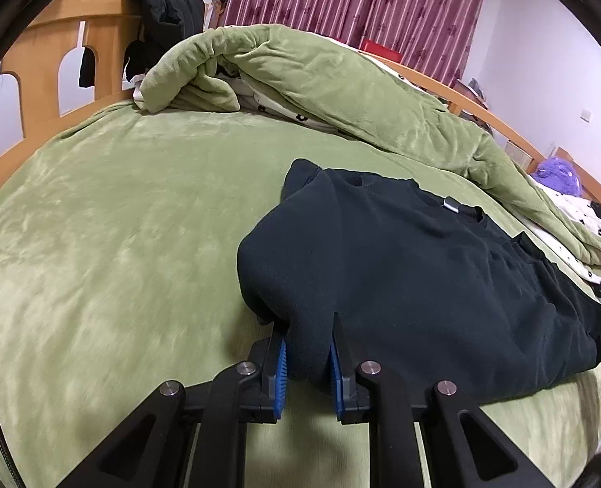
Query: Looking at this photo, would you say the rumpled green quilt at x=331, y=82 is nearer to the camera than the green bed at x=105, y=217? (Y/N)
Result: N
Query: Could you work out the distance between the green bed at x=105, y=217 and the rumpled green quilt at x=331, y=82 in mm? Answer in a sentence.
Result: The distance from the green bed at x=105, y=217 to the rumpled green quilt at x=331, y=82 is 541 millimeters.
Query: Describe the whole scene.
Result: A black two-jawed gripper with blue inner pads is pinching part of a dark long-sleeved top laid on a green bed. A green quilt is pushed back along the far side, next to a light wooden bed frame. Patterned purplish curtains and a pale wall are visible in the background.
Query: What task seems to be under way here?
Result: Probably folding or moving clothing
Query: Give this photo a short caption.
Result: Gripper holding a dark top on a bed
